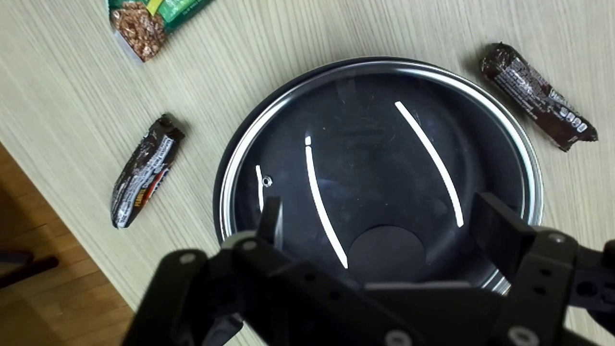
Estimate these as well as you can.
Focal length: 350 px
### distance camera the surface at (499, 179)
12.9 inches

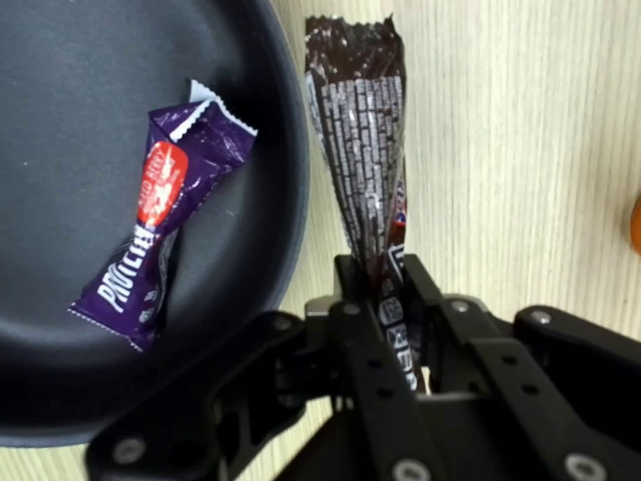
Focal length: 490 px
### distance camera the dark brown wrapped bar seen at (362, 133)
5.4 inches

